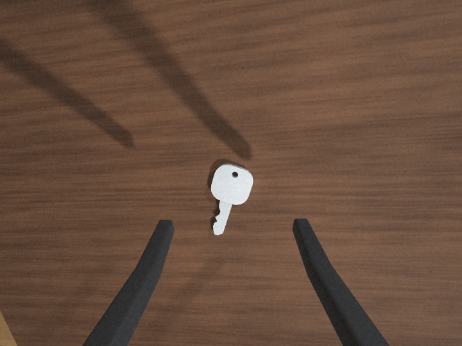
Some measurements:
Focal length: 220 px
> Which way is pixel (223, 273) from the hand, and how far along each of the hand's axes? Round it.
left by 1 centimetre / down by 7 centimetres / forward by 2 centimetres
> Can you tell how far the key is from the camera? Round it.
14 centimetres
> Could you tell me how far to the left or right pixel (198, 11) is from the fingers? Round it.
left by 2 centimetres
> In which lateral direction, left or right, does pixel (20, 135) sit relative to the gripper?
left
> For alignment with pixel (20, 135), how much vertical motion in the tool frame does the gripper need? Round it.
up by 3 centimetres
